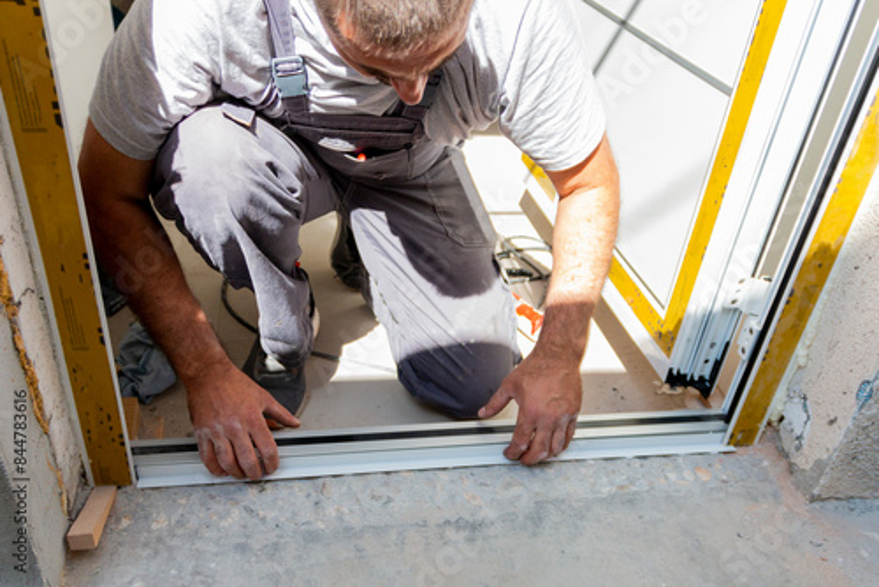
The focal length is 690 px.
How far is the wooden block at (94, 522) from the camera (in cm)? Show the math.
Endpoints: (102, 485), (77, 551)
Physical size ≈ 10.9 cm
Size in pixels = √((102 − 77)² + (551 − 485)²) = 71 px
Depth = focal length × physical size / size in pixels = 690 × 10.9 / 71 = 105.9 cm
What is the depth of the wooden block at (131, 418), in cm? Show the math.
Endpoints: (129, 397), (136, 439)
Physical size ≈ 8.2 cm
Size in pixels = √((136 − 129)² + (439 − 397)²) = 43 px
Depth = focal length × physical size / size in pixels = 690 × 8.2 / 43 = 131.6 cm
